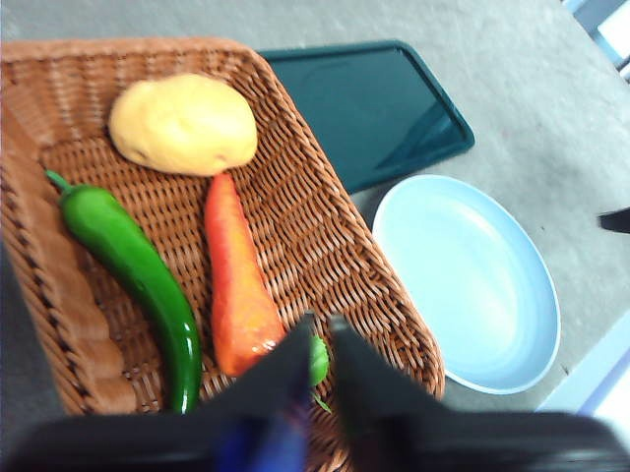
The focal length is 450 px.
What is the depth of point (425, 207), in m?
0.434
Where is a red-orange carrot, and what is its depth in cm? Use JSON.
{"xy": [236, 284], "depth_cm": 26.8}
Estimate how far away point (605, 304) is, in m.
0.497
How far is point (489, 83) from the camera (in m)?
0.609
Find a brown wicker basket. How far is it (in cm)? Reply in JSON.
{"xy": [325, 237], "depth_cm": 31.4}
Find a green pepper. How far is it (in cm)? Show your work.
Pixel: (139, 270)
Edges: (83, 185), (198, 390)
Size in the image = sqrt((198 - 83)^2 + (390 - 185)^2) = 235 px
Physical size: about 13.3 cm
Distance = focal length * physical size / size in the image = 450 * 13.3 / 235 = 25.5 cm
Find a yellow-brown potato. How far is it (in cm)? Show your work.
Pixel: (184, 125)
Edges: (109, 115), (256, 131)
Size in the image = sqrt((256 - 109)^2 + (131 - 115)^2) = 148 px
Physical size: about 9.1 cm
Distance = focal length * physical size / size in the image = 450 * 9.1 / 148 = 27.7 cm
